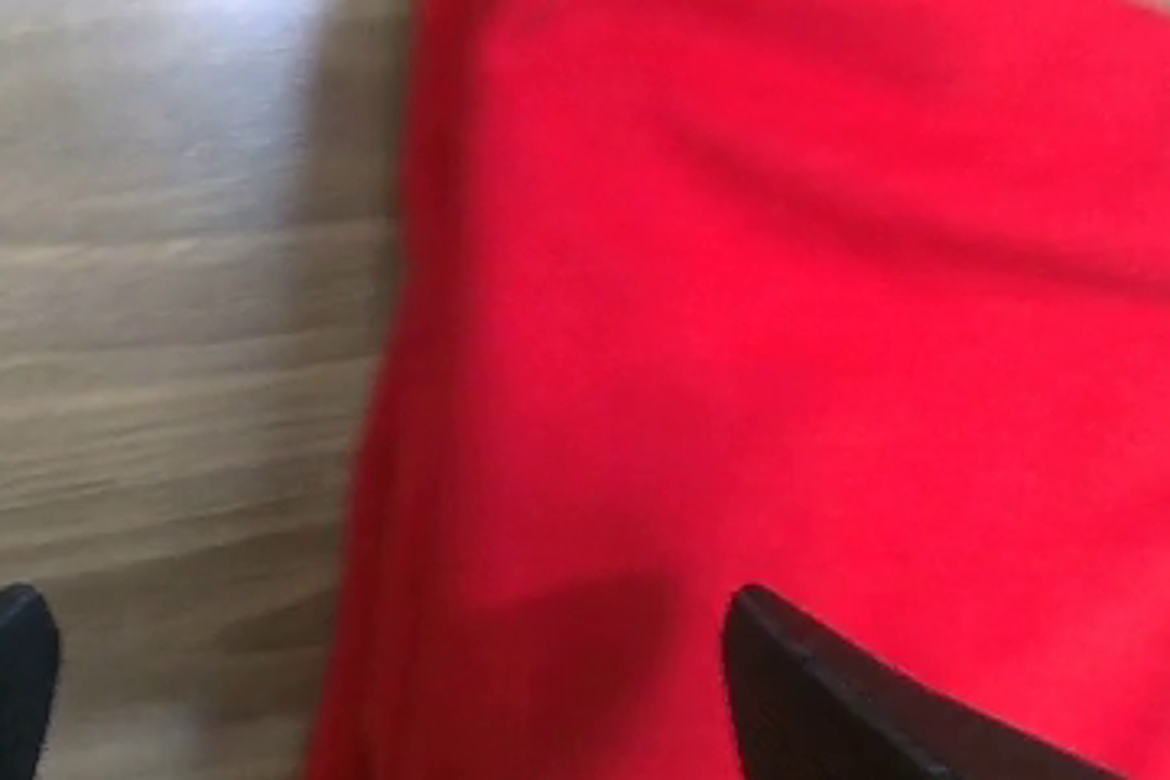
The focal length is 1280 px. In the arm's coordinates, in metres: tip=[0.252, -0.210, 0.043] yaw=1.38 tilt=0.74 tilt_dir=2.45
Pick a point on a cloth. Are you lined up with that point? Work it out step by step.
Cloth: at (885, 271)
Going straight down, the gripper lands at: (304, 549)
Error right in the picture ≈ 0.080 m
Error up in the picture ≈ 0.037 m
Picture right, in the arm's axes = (cos(yaw), sin(yaw)) = (cos(1.38), sin(1.38)) = (0.190, 0.982)
Picture up, in the arm's axes = (-sin(yaw), cos(yaw)) = (-0.982, 0.190)
Move = error right * picture right + error up * picture up = 0.080 * (0.190, 0.982) + 0.037 * (-0.982, 0.190) = (-0.021, 0.086) m
Goal = tip + move = (0.252, -0.210) + (-0.021, 0.086) = (0.231, -0.124) m
Distance to move = sqrt((-0.021)^2 + 0.086^2) = 0.089 m
Lined up (within 0.02 m)? 0.089 >= 0.02, so no
